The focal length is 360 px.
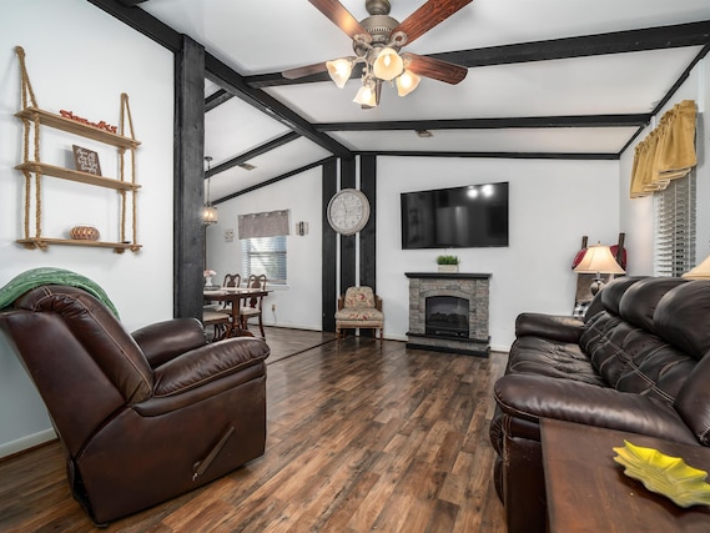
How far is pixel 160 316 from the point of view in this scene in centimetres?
267

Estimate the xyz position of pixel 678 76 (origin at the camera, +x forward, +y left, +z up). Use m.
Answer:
(2.58, -2.32, 1.36)

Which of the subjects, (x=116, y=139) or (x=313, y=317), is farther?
(x=313, y=317)

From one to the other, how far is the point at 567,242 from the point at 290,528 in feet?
13.7

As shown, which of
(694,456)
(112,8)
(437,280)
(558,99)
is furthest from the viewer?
(437,280)

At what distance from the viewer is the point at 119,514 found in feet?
4.69

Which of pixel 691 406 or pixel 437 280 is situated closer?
pixel 691 406

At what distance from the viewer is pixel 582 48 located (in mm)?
2330

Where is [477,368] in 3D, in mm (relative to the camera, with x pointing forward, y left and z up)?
(3773, -1290, -1079)

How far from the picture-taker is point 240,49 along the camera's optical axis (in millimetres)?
2870

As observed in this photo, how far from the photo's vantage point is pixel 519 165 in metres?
4.47

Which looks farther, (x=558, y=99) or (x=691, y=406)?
(x=558, y=99)

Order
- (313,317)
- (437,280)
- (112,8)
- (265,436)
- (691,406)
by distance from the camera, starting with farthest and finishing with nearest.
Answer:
(313,317), (437,280), (112,8), (265,436), (691,406)

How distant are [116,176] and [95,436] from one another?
5.83 ft

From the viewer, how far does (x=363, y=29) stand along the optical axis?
2.05 metres

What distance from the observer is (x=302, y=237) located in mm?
6077

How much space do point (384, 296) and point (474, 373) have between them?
200 centimetres

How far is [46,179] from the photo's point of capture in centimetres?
207

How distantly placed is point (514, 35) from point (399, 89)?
2.81 feet

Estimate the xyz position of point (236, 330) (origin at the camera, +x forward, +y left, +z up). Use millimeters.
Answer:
(4278, 1423, -763)

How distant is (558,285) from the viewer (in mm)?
4282

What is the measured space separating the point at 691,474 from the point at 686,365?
0.74 m

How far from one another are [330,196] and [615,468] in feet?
17.2
